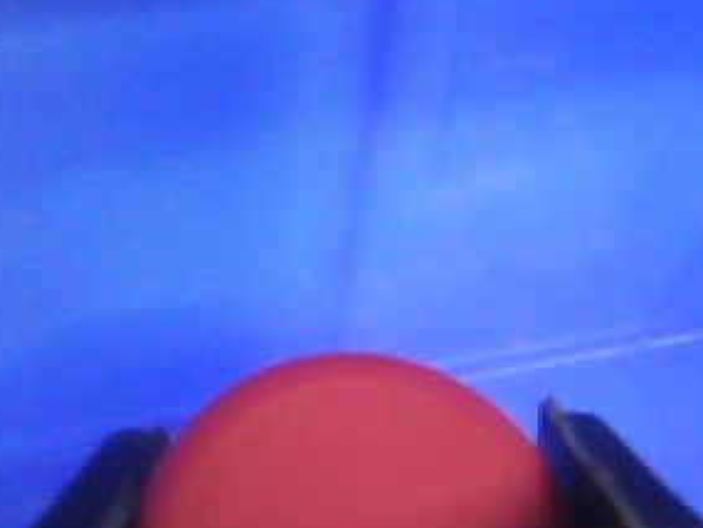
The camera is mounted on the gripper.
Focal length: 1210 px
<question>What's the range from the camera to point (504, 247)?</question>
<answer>196 mm</answer>
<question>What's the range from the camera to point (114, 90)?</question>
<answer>135 mm</answer>
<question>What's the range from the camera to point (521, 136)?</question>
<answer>167 mm</answer>
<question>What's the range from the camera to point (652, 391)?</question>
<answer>238 mm</answer>
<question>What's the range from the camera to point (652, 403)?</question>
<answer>237 mm</answer>
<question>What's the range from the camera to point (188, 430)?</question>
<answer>106 mm</answer>
